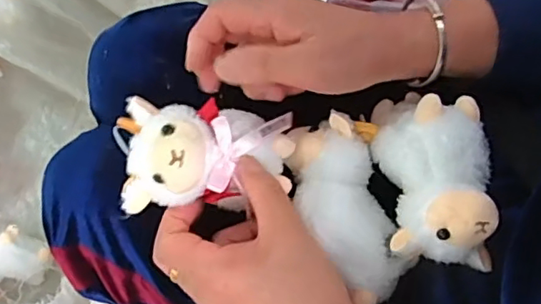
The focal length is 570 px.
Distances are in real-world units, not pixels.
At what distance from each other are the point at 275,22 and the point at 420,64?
10.0 cm

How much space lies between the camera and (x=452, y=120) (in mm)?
361

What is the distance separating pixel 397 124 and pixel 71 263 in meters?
0.252

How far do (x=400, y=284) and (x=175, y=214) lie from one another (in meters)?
0.156

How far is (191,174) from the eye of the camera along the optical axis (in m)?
0.338

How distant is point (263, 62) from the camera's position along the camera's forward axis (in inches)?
13.85

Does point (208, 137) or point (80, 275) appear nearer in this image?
point (208, 137)

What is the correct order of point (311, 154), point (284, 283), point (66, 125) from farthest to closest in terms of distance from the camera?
point (66, 125), point (311, 154), point (284, 283)

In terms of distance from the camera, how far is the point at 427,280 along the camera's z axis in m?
0.377

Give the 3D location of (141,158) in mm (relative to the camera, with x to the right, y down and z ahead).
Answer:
(-79, 4, 352)

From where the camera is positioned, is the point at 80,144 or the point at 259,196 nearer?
the point at 259,196

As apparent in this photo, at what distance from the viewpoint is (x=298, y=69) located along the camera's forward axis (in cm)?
35.1

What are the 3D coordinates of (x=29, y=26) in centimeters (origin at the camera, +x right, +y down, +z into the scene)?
(-35.3, -18.3, 83.9)

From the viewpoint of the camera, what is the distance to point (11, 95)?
90.8 centimetres

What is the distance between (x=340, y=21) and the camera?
35.9 cm

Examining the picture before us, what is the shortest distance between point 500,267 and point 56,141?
0.683 meters

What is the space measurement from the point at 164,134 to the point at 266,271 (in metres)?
0.101

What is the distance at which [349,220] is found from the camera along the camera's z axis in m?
0.371

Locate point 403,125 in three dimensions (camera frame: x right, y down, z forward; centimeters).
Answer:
(8.6, -1.7, 37.2)

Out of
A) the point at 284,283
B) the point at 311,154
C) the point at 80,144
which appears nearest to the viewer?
the point at 284,283

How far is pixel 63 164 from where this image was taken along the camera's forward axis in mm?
424

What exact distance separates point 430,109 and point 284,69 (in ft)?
0.322

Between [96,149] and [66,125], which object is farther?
[66,125]
